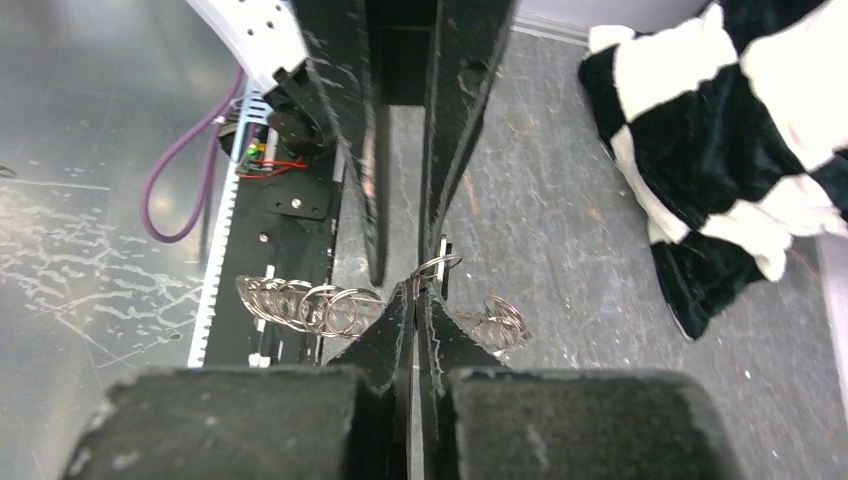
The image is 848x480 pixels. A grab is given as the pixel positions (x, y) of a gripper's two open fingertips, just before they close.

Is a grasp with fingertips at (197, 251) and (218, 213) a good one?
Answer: No

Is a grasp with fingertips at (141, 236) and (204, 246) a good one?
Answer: Yes

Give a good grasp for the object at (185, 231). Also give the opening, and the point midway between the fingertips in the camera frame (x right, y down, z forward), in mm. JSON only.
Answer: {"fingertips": [[171, 260], [186, 206]], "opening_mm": 56, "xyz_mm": [-236, -9, 419]}

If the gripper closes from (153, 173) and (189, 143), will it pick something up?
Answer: No

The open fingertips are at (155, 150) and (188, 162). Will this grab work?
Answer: Yes

